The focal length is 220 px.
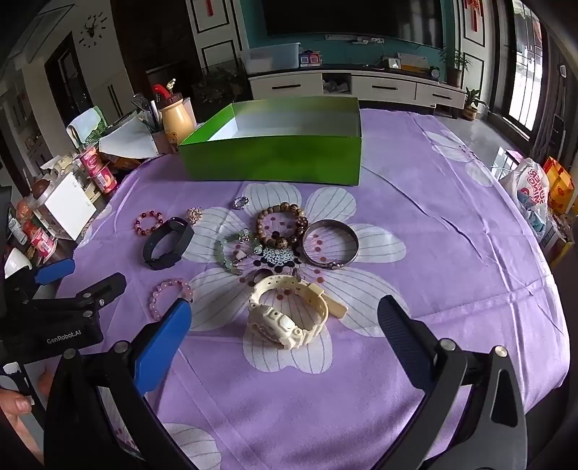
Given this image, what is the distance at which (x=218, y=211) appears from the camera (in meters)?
0.294

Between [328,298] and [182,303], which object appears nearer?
[182,303]

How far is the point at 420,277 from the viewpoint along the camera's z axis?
0.190 metres

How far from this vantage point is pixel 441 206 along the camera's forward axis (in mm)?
246

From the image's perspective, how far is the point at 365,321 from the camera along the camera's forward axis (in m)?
0.173

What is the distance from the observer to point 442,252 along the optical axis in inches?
7.99

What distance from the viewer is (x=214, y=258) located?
0.792 ft

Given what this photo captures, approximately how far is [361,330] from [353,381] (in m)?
0.045

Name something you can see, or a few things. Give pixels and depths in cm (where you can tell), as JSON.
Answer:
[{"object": "pale pink bead bracelet", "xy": [170, 297]}, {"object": "green bead bracelet", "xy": [237, 253]}, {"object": "brown bead bracelet", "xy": [282, 224]}, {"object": "open green box", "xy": [275, 159], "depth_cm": 28.8}, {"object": "metal bangle", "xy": [331, 244]}, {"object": "cream watch", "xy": [289, 315]}]

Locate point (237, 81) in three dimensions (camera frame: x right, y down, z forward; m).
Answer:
(-0.424, -1.345, 1.580)

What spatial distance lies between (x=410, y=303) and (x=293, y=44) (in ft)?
6.039

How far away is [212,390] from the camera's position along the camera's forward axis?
14.7cm

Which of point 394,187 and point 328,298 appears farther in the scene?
point 394,187

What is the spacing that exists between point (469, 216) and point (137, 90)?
9.736ft

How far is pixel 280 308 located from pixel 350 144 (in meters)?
0.199

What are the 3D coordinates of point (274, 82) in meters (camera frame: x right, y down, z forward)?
(-0.092, -1.244, 1.508)

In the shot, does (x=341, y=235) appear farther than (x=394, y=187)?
No

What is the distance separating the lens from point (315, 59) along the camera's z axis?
55.80 inches
